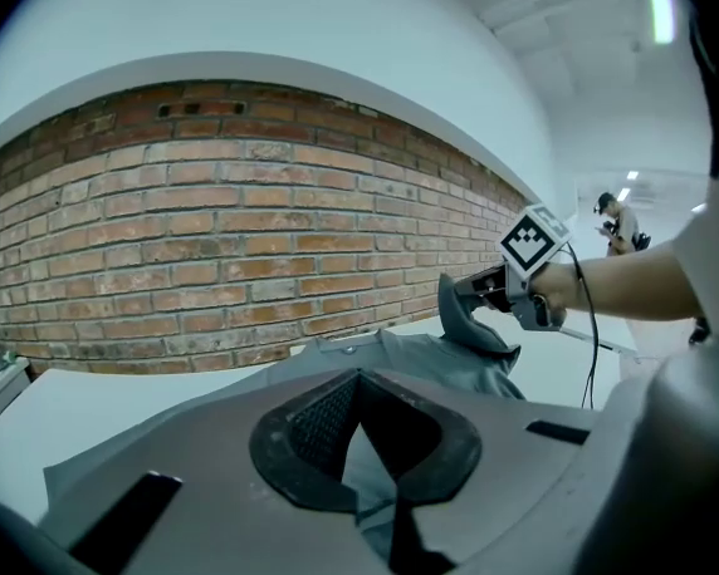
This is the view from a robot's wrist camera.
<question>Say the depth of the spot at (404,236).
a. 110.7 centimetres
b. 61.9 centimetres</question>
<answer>b</answer>
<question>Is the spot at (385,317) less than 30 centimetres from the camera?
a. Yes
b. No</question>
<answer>b</answer>
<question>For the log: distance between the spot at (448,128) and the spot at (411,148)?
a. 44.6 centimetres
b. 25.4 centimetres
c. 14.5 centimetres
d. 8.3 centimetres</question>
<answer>c</answer>
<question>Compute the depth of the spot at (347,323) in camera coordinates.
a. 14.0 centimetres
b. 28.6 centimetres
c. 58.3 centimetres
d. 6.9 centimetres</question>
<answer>c</answer>
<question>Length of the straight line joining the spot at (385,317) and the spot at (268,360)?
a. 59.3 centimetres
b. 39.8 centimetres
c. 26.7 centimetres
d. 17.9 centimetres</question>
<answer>b</answer>
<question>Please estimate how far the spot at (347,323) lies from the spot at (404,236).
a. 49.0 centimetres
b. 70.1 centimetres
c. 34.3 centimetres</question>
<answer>c</answer>
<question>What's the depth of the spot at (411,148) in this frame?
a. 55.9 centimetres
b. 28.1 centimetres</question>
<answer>a</answer>
